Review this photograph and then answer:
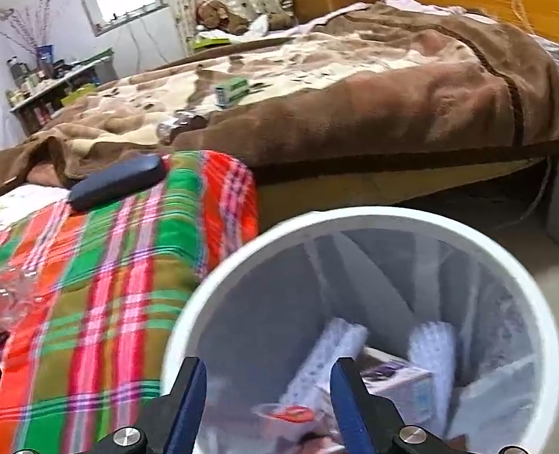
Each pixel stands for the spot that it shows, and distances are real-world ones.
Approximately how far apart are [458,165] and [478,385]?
1.927 feet

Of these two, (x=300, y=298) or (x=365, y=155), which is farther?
(x=365, y=155)

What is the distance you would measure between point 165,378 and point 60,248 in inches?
10.34

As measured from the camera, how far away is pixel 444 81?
2.260ft

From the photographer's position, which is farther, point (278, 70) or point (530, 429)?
point (278, 70)

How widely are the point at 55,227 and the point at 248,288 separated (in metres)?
0.321

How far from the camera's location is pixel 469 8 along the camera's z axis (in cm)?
119.5

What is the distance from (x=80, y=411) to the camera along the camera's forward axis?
0.185 metres

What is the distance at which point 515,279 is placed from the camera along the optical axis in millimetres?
193

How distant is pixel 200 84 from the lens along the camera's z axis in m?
1.132

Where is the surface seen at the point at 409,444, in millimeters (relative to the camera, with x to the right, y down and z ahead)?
(30, 48, 67)

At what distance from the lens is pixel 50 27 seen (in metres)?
2.021

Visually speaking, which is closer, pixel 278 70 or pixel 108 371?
pixel 108 371

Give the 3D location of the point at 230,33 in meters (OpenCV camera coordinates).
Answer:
(-0.322, -1.391, 2.274)

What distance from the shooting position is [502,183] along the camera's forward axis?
790 mm

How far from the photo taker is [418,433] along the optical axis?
7.0cm

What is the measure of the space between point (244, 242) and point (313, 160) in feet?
0.869

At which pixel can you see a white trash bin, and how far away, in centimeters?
(530,313), 17.5 centimeters
